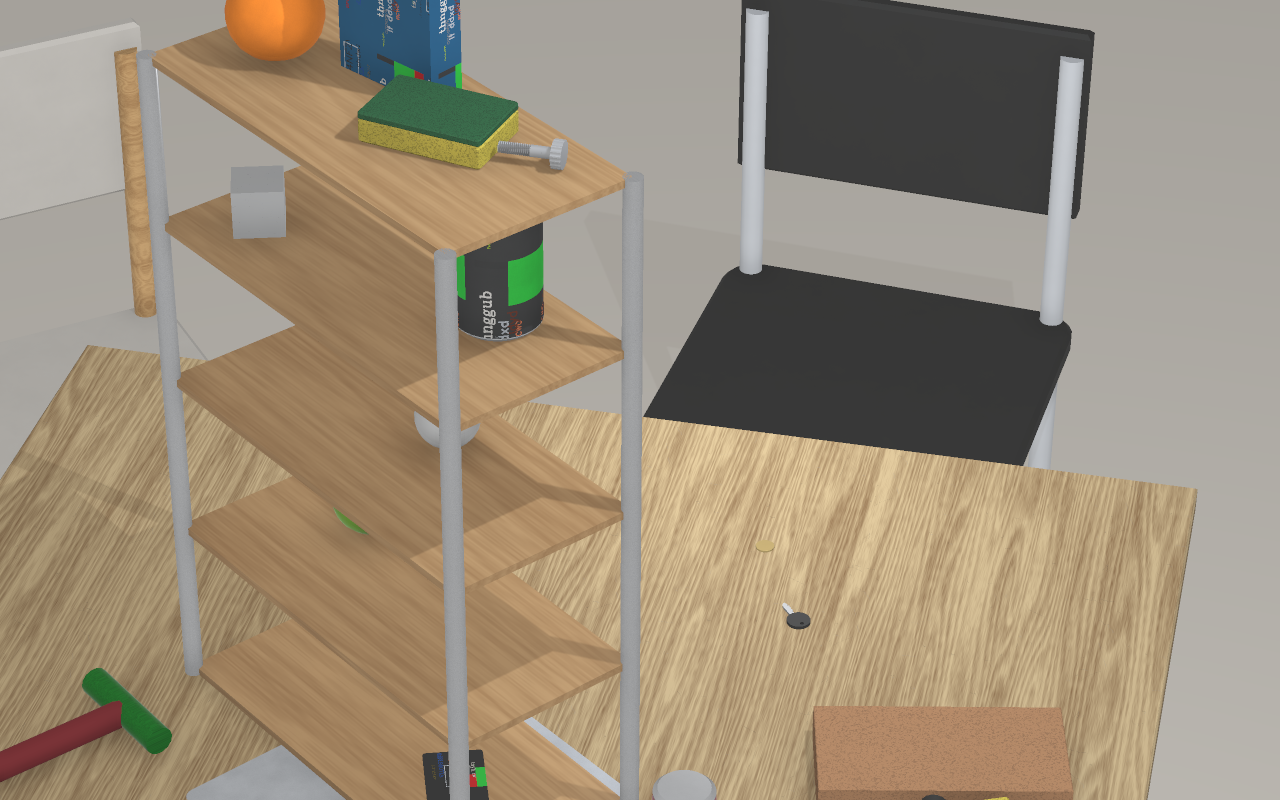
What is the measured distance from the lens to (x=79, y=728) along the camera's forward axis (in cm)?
323.0

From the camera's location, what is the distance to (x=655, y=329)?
5.244m

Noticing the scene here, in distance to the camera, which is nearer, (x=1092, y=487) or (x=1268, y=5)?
(x=1092, y=487)

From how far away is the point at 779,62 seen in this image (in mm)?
4336

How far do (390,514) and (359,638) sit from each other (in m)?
0.166

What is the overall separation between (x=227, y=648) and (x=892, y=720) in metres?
0.625

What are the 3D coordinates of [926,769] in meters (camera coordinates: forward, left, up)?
(3.173, -0.250, -0.323)

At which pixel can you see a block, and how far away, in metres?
(258,202), 3.029 metres

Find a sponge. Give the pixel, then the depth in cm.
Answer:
(438,121), 283.9 cm

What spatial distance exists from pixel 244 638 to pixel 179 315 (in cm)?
194.2

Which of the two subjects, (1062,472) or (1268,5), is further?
(1268,5)

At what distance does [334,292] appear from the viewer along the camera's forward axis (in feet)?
9.767

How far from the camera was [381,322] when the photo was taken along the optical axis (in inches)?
115.72

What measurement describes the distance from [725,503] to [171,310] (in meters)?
0.687

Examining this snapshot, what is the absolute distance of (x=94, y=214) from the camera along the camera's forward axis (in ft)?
18.058

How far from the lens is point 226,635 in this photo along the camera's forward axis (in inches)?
133.19

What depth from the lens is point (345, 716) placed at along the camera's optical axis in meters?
3.272

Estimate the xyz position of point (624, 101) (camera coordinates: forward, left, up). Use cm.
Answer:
(580.9, 2.5, 47.8)

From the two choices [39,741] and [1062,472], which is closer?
[39,741]
